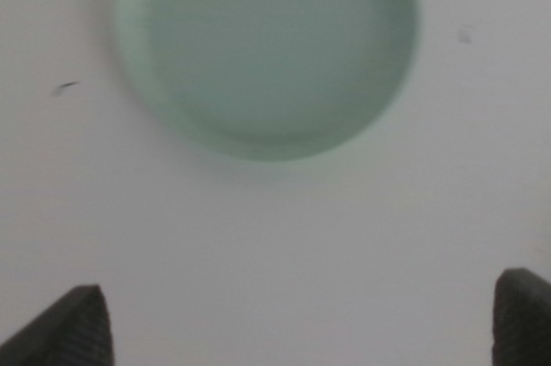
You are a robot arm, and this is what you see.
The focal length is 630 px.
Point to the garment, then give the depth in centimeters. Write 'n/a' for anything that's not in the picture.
n/a
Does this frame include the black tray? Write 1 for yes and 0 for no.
0
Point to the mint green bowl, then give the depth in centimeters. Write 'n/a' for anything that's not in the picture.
(268, 29), 40.5 cm
